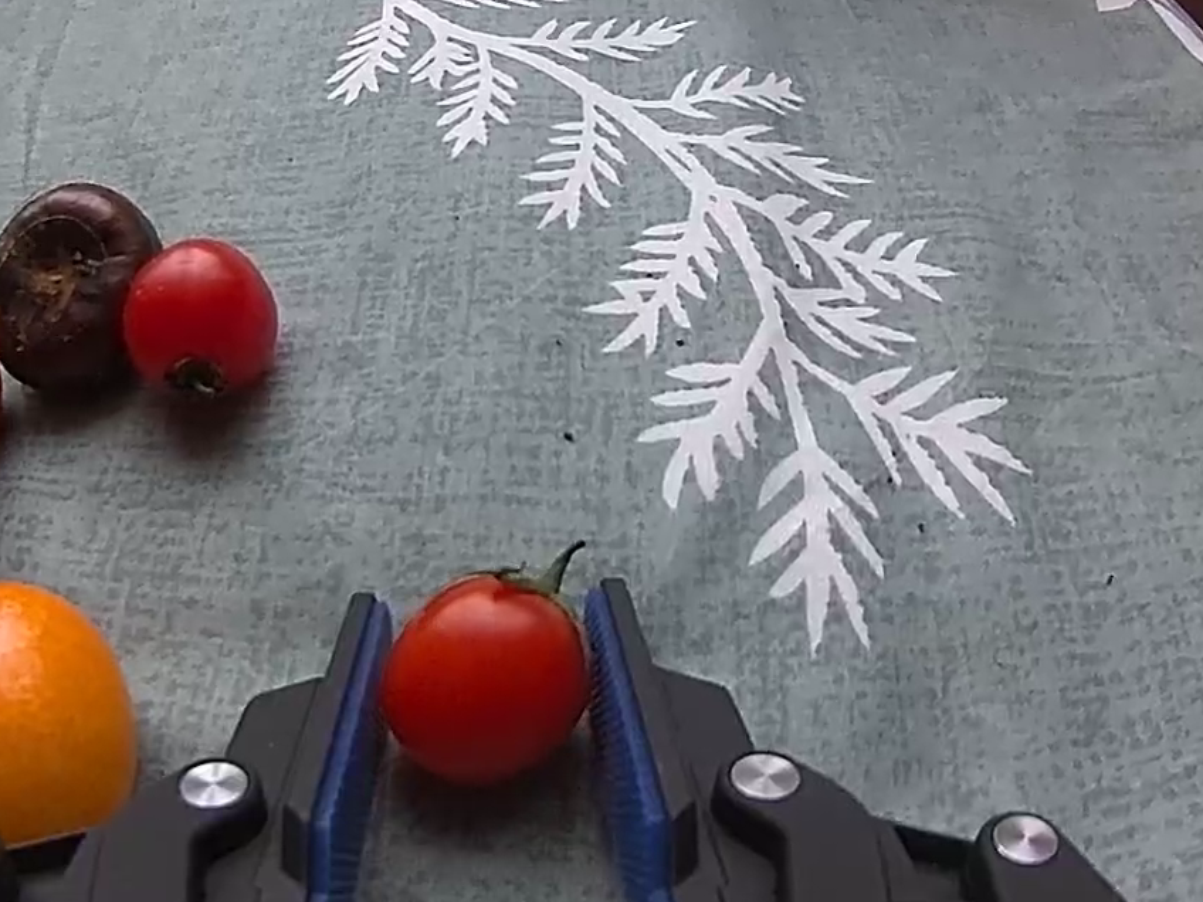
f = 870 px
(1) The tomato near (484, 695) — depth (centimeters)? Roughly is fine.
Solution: 10 centimeters.
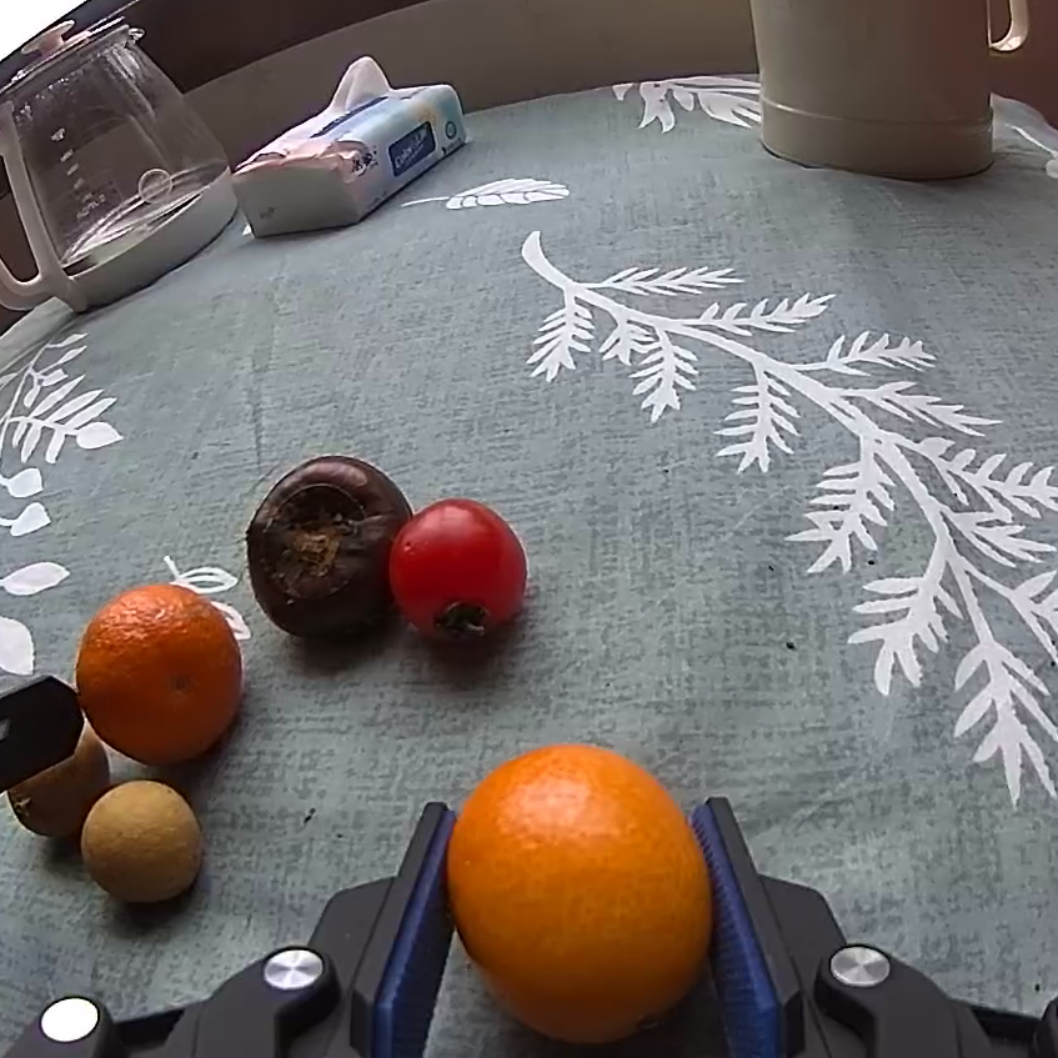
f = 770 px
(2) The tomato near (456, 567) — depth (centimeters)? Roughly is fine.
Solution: 15 centimeters.
